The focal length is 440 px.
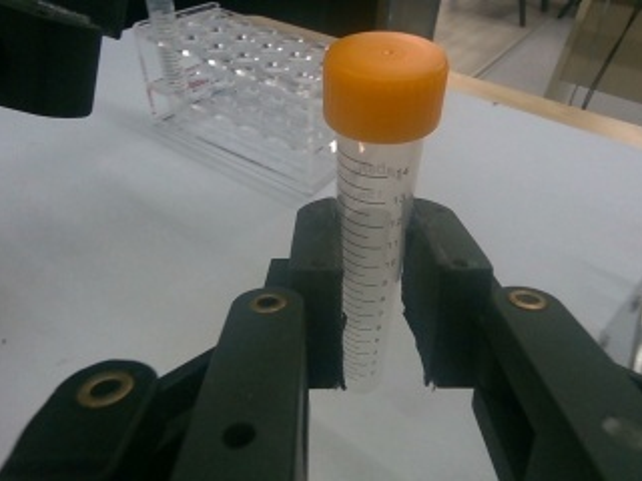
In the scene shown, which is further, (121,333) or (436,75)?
(121,333)

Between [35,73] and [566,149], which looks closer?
[35,73]

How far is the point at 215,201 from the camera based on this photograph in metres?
0.283

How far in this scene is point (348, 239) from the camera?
93 mm

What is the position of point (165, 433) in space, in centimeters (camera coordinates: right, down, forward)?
(-2.2, 2.7, 6.2)

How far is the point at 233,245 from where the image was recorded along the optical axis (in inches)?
9.98

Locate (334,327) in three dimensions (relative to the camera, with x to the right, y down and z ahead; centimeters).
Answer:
(0.2, 1.6, 7.9)

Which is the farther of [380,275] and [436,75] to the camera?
[380,275]

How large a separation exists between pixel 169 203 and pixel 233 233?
51 millimetres

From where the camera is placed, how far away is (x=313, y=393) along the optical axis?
188 mm

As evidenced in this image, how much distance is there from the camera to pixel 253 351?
0.203ft

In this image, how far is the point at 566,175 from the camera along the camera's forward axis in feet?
1.056

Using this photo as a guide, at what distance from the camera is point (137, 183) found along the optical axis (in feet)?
0.962

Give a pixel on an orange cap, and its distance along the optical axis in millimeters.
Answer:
(386, 91), 67 millimeters

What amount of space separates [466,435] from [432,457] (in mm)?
18

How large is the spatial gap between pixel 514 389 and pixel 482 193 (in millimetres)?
259

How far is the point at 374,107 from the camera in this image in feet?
0.224

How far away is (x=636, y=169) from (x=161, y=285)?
357 millimetres
